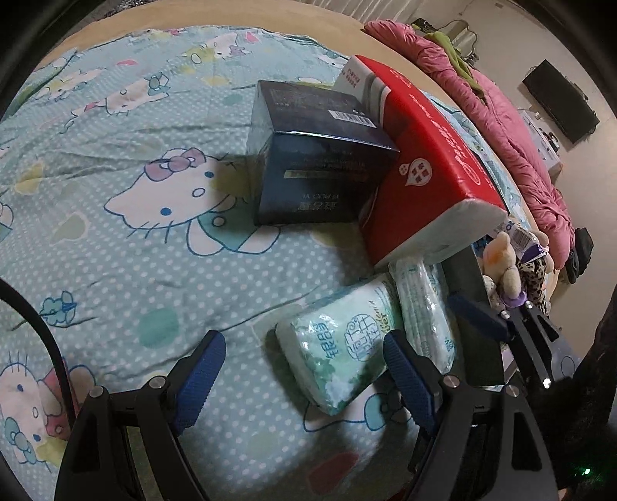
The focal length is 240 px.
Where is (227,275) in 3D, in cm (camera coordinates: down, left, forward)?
(0.3, 4.3, 12.3)

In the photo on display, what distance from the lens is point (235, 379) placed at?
10.6 centimetres

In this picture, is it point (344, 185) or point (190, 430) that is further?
point (344, 185)

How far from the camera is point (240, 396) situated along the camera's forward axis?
0.339 feet

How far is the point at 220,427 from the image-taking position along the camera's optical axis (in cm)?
9.2

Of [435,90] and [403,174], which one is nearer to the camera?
[403,174]

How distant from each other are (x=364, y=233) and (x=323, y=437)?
135 millimetres

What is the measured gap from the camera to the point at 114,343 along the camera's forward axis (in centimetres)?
8.4

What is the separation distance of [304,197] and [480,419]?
0.142m

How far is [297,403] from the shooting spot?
11.2 cm

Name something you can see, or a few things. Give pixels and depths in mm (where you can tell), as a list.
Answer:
- sheet (115,192): 110 mm
- pink quilt (513,127)

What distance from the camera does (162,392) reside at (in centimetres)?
6.3

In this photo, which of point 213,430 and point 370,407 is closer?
point 213,430

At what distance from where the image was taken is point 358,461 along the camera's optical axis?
0.107 meters

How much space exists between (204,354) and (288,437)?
0.064 meters

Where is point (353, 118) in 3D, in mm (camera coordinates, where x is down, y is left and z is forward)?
(-90, -28, 119)

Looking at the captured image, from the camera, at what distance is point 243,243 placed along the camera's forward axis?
13.5cm

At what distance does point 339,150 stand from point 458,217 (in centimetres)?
7.1
